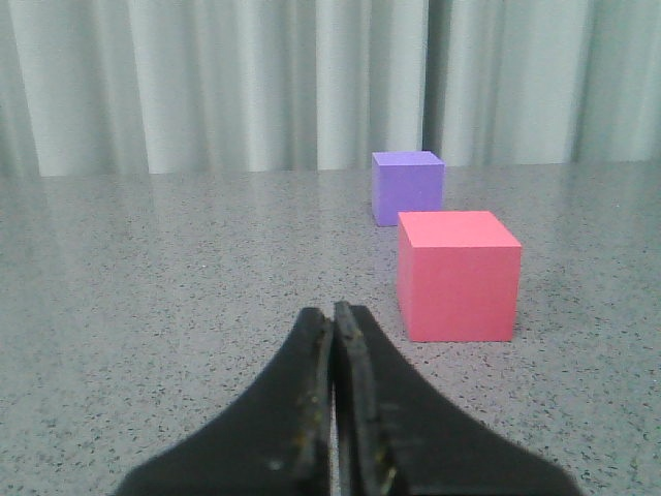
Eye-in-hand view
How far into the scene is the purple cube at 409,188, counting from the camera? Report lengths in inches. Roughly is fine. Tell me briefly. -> Relative to the camera, the purple cube at 409,188 sits at a depth of 19 in.
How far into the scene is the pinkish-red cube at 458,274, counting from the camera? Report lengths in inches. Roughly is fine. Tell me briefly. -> Relative to the camera, the pinkish-red cube at 458,274 sits at a depth of 11 in.
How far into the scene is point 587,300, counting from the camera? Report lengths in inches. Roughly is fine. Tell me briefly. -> Relative to the camera, point 587,300 sits at a depth of 13 in.
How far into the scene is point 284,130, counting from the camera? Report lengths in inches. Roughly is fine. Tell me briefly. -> Relative to the camera, point 284,130 sits at a depth of 27 in.
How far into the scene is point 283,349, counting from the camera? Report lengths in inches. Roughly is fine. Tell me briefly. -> Relative to the camera, point 283,349 sits at a depth of 4 in.
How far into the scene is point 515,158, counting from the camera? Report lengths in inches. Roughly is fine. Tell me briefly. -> Relative to the camera, point 515,158 sits at a depth of 28 in.
